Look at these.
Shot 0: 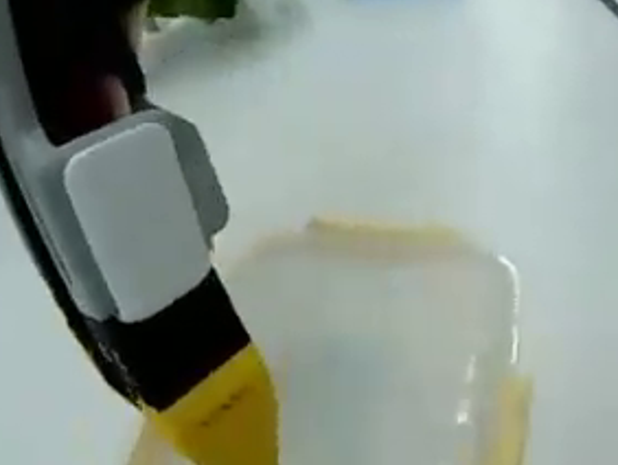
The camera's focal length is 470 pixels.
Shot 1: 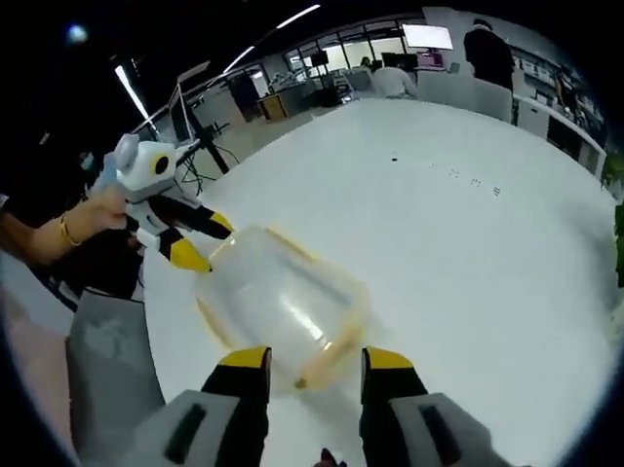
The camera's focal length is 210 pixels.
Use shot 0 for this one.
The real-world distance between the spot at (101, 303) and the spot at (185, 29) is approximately 77.3 cm.
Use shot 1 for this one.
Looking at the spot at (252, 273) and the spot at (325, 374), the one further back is the spot at (252, 273).
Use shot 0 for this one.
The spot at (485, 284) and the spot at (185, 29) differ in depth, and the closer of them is the spot at (485, 284).
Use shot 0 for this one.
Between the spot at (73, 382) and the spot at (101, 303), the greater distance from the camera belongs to the spot at (73, 382).
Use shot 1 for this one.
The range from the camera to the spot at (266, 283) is 27.0 cm.
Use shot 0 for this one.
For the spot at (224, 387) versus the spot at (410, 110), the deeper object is the spot at (410, 110).
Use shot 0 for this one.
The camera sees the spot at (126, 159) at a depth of 7.2 cm.
